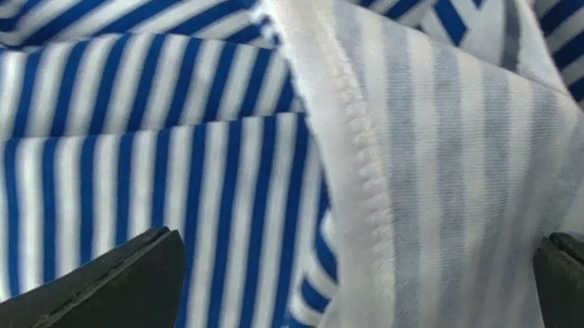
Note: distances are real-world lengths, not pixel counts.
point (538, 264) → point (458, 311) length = 0.9 inches.
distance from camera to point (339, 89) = 5.0 inches.
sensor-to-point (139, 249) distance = 5.2 inches.
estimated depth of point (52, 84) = 7.2 inches.
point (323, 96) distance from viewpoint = 5.0 inches.
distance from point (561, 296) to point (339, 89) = 2.3 inches.
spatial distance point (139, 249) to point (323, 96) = 1.9 inches.
